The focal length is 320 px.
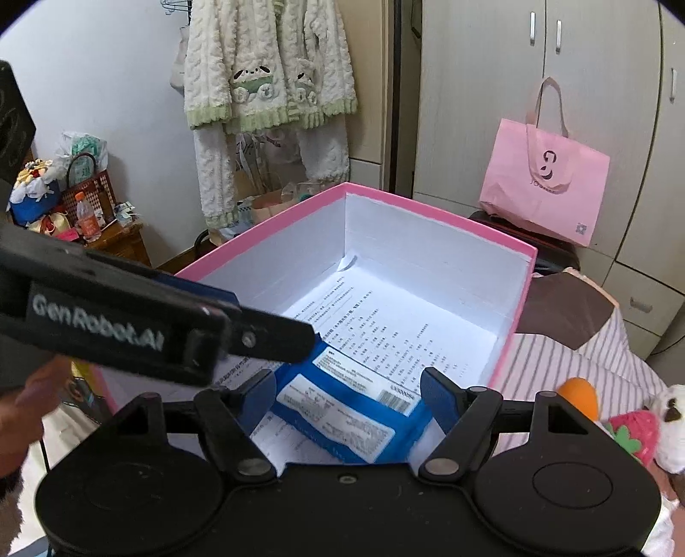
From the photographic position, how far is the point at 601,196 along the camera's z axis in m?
0.564

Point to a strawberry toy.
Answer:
[629,428]

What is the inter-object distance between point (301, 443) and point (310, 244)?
188mm

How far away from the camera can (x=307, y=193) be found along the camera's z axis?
1067mm

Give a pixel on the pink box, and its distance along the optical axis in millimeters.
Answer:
(426, 211), 284 millimeters

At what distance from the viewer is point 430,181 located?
36.80 inches

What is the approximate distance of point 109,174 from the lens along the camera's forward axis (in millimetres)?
989

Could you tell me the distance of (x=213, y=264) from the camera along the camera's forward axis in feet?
0.731

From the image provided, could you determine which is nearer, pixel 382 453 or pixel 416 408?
pixel 382 453

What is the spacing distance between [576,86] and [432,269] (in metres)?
0.759

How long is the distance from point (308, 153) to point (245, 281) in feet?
3.300

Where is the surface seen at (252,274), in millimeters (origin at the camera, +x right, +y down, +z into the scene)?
(-78, -26, 263)

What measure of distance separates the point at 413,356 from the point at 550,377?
145mm

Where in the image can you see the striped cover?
[556, 364]

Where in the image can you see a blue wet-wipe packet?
[342,411]

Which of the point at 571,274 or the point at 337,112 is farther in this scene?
the point at 337,112

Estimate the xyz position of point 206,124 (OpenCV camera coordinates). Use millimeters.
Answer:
(-378, -496, 717)

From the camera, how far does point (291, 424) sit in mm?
227

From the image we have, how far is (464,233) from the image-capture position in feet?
0.893

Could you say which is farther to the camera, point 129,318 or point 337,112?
point 337,112

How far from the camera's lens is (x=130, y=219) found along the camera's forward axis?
89.1 centimetres
